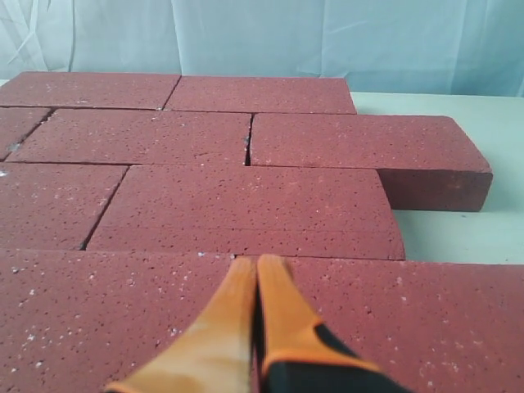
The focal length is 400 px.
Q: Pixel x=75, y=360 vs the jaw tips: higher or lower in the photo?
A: Pixel x=75, y=360 is lower in the photo.
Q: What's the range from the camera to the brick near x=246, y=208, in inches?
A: The distance between the lens and the brick near x=246, y=208 is 13.5in.
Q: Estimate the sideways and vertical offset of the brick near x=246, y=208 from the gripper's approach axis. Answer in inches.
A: To center the brick near x=246, y=208 on the tool axis, the gripper moves 0.4in to the left and 2.8in down.
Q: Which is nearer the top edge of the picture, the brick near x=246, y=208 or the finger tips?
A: The brick near x=246, y=208 is nearer the top of the picture than the finger tips.
